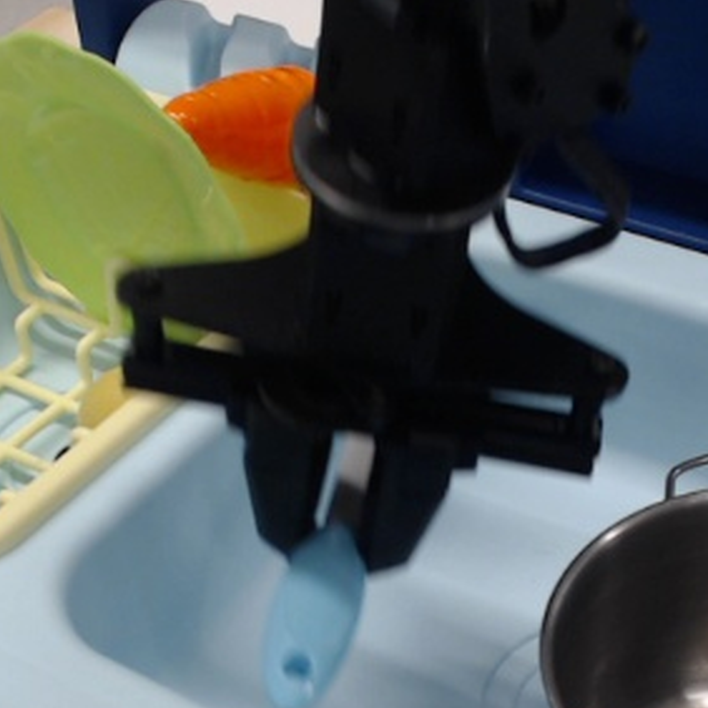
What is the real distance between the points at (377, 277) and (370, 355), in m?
0.02
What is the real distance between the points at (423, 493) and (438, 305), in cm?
5.0
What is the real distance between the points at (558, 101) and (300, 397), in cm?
8.6
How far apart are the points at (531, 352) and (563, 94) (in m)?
0.06
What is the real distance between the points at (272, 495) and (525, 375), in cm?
6.4
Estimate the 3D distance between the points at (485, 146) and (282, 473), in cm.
9.0
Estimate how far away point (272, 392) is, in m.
0.31
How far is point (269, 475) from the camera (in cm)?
32.4
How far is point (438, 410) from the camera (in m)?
0.31
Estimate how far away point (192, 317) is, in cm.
29.9
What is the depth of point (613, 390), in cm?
30.5
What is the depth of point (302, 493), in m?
0.33
